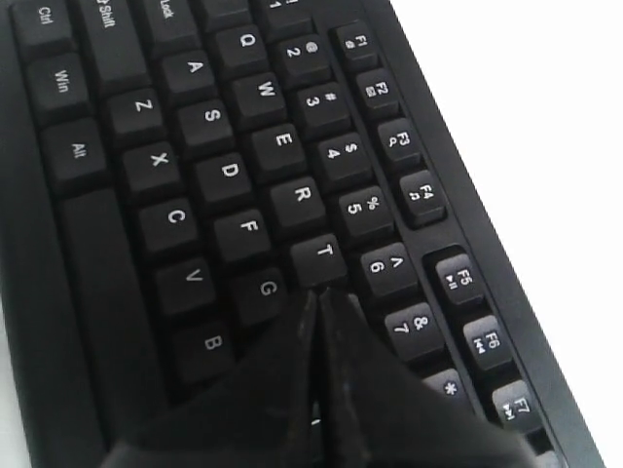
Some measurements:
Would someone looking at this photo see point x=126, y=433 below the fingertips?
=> Yes.
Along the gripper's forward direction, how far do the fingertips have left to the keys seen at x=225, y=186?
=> Looks like 1.5 in.
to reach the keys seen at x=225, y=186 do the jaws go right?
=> no
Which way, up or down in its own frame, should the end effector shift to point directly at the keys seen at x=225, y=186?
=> Move the gripper up.
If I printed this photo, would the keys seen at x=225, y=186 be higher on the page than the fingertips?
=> Yes.
